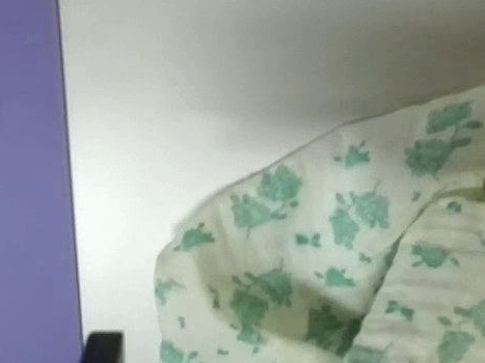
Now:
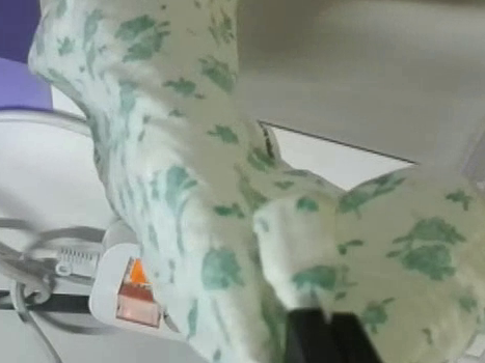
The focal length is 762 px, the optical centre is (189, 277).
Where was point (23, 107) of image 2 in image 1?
out of view
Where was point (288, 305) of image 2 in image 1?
moved
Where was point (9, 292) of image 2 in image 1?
out of view
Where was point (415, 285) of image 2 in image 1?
moved
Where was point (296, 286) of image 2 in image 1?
moved
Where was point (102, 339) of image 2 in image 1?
out of view
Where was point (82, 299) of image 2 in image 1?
out of view
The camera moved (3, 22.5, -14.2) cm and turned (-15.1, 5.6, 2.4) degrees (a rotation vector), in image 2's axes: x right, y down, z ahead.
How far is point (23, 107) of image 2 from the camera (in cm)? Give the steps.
In image 1: out of view, so can't triangulate
Depth by eye: about 53.1 cm
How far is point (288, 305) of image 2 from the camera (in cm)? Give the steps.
In image 1: it moved, so can't triangulate
Depth by eye: about 17.7 cm
